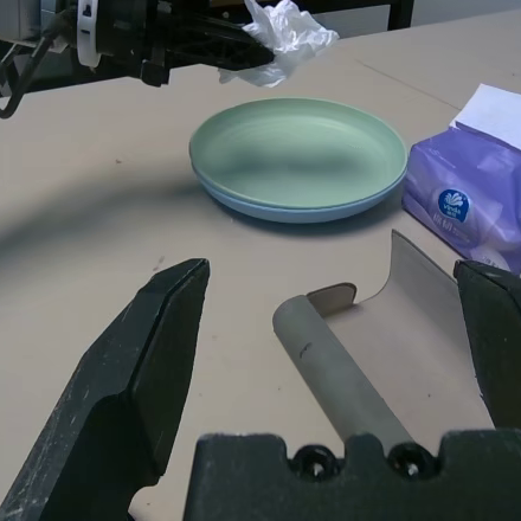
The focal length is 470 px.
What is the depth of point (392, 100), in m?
0.567
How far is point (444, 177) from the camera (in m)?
0.324
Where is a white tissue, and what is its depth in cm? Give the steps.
Location: (289, 30)
Opposite edges: (269, 85), (294, 4)
Apparent size = √((294 - 269)² + (85 - 4)²) = 85 px
Actual size ≈ 5.8 cm
Distance from the camera = focal length × actual size / apparent size = 470 × 5.8 / 85 = 32.1 cm
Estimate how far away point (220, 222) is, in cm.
36.3
